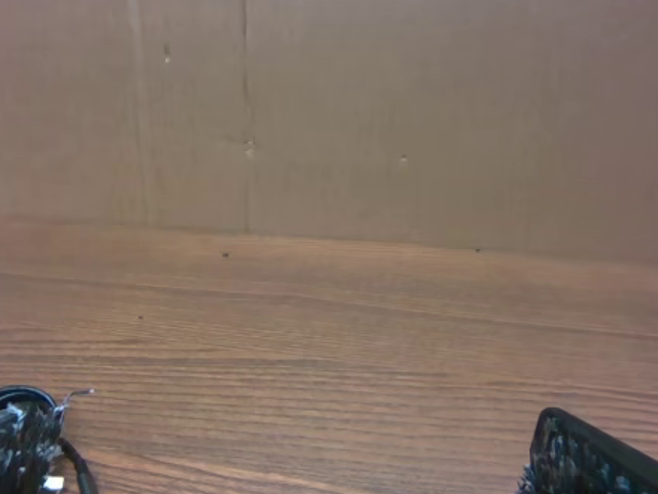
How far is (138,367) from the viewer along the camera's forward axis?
1.277ft

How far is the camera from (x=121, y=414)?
0.341 m

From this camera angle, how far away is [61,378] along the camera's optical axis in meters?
0.374

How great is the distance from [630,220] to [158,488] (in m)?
0.585

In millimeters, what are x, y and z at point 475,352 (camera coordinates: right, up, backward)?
(127, -93, -429)

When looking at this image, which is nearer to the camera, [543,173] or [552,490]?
[552,490]

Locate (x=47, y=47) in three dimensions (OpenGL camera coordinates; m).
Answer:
(-0.356, 0.253, -0.589)

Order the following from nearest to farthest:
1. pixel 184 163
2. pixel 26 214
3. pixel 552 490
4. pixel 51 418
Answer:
pixel 552 490 → pixel 51 418 → pixel 184 163 → pixel 26 214

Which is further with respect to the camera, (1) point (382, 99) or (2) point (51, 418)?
(1) point (382, 99)

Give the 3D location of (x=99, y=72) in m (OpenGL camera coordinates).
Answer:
(-0.290, 0.220, -0.594)

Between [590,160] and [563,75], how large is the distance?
0.103m

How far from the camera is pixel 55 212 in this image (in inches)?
26.46

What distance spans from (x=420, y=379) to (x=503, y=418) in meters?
0.067

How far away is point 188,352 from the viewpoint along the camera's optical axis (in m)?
0.411

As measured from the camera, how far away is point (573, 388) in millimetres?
392

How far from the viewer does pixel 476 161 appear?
0.590 metres

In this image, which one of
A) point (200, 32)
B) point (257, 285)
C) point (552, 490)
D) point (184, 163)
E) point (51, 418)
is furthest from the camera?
point (184, 163)

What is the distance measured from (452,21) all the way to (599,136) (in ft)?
0.693

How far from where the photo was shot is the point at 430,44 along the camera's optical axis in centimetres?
54.8

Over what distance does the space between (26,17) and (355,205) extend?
18.63 inches

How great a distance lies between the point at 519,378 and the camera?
400 millimetres

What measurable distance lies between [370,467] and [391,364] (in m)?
0.110
